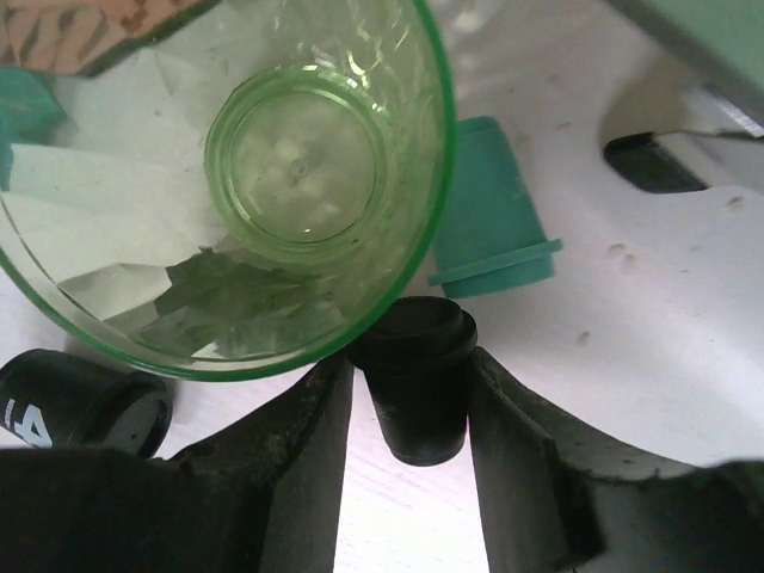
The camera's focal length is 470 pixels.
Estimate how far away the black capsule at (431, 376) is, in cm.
12.3
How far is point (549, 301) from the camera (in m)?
0.141
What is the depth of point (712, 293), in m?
0.138
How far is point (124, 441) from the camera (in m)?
0.137
